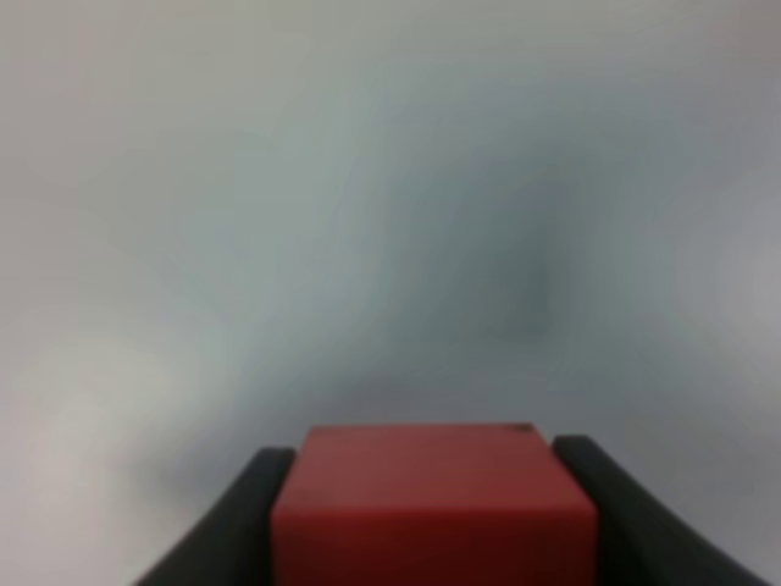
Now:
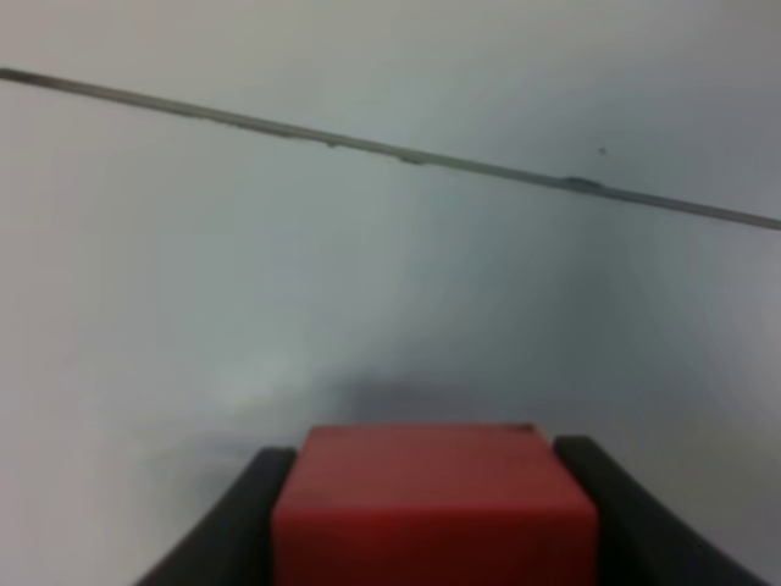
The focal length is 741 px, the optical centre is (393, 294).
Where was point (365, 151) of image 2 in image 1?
out of view
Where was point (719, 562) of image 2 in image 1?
on the gripper
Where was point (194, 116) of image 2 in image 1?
out of view
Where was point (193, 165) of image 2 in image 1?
out of view
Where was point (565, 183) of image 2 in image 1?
out of view
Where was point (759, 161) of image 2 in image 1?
out of view
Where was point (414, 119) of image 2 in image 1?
out of view
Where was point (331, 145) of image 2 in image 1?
out of view
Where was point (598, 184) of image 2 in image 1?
out of view
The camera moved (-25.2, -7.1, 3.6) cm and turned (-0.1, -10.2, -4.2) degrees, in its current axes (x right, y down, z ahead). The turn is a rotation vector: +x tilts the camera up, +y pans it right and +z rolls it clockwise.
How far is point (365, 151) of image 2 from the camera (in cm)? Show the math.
Same point in image 1: out of view, so can't triangulate
Depth: about 16.5 cm
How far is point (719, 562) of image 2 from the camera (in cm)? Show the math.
Same point in image 1: it moves with the camera, so can't triangulate
Depth: about 9.8 cm
